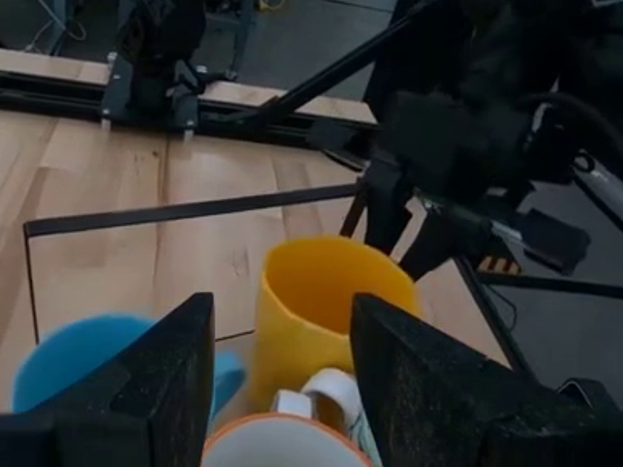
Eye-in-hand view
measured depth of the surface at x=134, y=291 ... 456mm.
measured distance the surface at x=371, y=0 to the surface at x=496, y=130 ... 4580mm.
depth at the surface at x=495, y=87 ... 319mm.
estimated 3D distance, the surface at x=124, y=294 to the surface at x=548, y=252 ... 335mm.
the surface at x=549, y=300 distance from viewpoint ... 2192mm.
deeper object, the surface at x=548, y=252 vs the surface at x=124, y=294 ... The surface at x=124, y=294.
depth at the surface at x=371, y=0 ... 4461mm.
